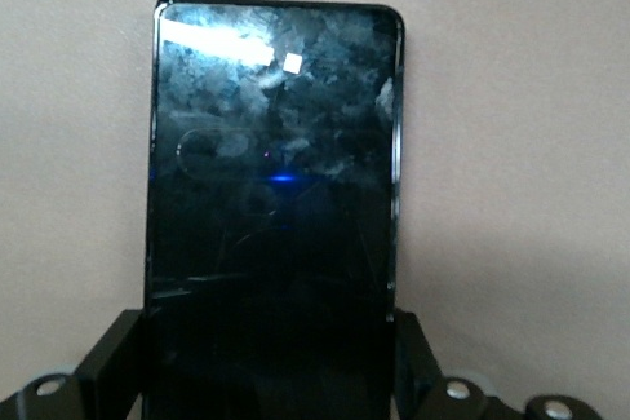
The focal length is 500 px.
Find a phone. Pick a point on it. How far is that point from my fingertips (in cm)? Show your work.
Where the fingertips would meet: at (272, 331), depth ~ 16.4 cm
Phone: at (278, 114), depth ~ 13.5 cm
Ahead = object depth - fingertip depth = 13.5 - 16.4 = -2.9 cm
Right of the fingertips ~ 0.4 cm
Down from the fingertips ~ -6.9 cm
Straight-line distance = sqrt(ahead**2 + right**2 + down**2) = sqrt((-2.9)**2 + 0.4**2 + (-6.9)**2) = 7.5 cm
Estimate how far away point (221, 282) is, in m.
0.14
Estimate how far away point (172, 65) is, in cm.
13.5
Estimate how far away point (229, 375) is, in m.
0.14
